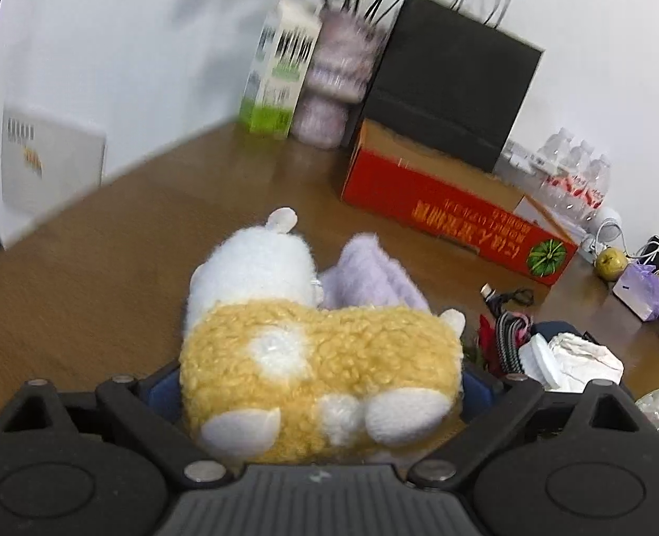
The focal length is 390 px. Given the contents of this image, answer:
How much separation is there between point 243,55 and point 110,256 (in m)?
0.62

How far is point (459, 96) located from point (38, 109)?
3.360 feet

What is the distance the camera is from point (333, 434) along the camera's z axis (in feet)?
0.33

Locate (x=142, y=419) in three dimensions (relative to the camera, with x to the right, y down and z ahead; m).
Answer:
(-0.041, 0.033, 0.074)

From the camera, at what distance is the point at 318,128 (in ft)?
2.13

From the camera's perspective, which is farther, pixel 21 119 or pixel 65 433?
pixel 21 119

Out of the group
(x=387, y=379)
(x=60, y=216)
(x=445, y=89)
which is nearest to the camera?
(x=387, y=379)

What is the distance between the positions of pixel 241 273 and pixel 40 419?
88mm

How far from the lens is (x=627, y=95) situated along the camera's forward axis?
2.029ft

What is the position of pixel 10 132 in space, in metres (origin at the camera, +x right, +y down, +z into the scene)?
(-0.919, -0.386, 0.800)

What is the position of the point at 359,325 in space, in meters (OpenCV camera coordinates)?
(0.009, 0.017, 0.115)

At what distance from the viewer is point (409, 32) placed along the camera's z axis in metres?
0.56

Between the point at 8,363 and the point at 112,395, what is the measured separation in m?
0.12

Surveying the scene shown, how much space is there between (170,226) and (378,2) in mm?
497

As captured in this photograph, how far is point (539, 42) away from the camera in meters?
0.61

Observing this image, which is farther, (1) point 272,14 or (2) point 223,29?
(2) point 223,29

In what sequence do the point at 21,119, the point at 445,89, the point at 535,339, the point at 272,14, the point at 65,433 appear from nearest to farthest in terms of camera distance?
the point at 65,433, the point at 535,339, the point at 272,14, the point at 445,89, the point at 21,119

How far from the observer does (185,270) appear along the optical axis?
0.26 metres

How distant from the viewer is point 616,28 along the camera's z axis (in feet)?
1.81

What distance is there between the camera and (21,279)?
0.19 metres

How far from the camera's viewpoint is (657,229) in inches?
29.46

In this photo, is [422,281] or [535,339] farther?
[422,281]

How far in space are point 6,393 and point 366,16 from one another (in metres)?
0.66
